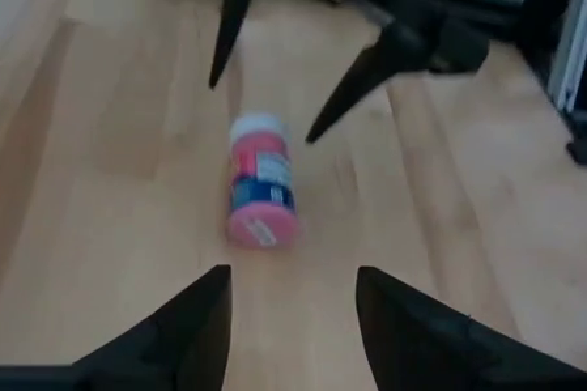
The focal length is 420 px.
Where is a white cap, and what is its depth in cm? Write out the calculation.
Pixel: (258, 120)
Endpoints: (230, 130), (282, 125)
Span in pixels = sqrt((282 - 230)^2 + (130 - 125)^2) = 52 px
Real span ≈ 3.3 cm
Depth = focal length * real span / span in pixels = 420 * 3.3 / 52 = 26.7 cm
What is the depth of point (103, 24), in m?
0.341
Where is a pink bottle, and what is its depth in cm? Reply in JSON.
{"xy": [262, 220], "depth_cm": 23.3}
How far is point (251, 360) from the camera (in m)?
0.215
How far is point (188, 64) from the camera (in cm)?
33.7
